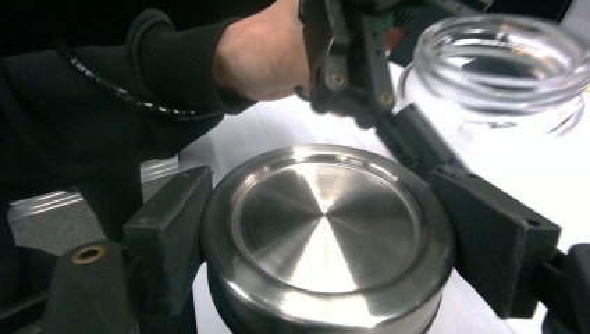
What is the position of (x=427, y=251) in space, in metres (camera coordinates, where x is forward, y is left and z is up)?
(0.073, -0.032, -0.020)

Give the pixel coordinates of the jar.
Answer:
(501, 68)

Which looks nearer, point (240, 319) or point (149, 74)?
point (240, 319)

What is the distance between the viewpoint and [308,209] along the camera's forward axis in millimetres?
83

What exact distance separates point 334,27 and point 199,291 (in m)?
0.21

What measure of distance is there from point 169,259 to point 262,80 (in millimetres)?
161

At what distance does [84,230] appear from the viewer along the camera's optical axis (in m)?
1.15

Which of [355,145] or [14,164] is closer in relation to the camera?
[14,164]

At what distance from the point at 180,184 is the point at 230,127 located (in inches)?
12.25

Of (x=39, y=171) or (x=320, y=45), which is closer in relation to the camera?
(x=320, y=45)

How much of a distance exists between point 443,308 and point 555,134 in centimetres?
25.9

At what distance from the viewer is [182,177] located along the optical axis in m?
0.09

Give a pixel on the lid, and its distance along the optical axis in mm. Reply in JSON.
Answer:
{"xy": [327, 230], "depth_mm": 78}

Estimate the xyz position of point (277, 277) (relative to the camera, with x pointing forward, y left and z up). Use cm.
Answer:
(6.8, 0.4, -2.5)

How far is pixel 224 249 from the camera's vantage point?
7.3 cm

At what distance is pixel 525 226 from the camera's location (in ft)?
0.20

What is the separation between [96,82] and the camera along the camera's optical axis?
233mm

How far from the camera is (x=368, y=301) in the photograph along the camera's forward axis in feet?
0.21

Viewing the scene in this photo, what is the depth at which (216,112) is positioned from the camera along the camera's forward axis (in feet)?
0.80
